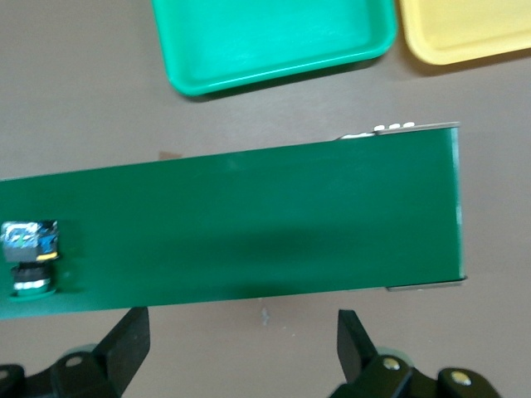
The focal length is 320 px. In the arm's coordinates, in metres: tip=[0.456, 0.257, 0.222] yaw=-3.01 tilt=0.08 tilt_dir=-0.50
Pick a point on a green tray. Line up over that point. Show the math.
Green tray: pixel (227, 43)
Where the gripper would land: (265, 249)
Gap right in the picture ~ -0.044 m
Gap up in the picture ~ 0.228 m
Picture right, in the arm's axes = (cos(yaw), sin(yaw)) = (cos(-3.01), sin(-3.01)) = (-0.991, -0.131)
Picture up, in the arm's axes = (-sin(yaw), cos(yaw)) = (0.131, -0.991)
Move = gap right * picture right + gap up * picture up = -0.044 * (-0.991, -0.131) + 0.228 * (0.131, -0.991) = (0.073, -0.220) m
Target = tip + move = (0.456, 0.257) + (0.073, -0.220) = (0.529, 0.037) m
Length of the move = sqrt(0.073**2 + (-0.220)**2) = 0.232 m
Lined up to begin with (within 0.02 m)? 0.232 >= 0.02, so no
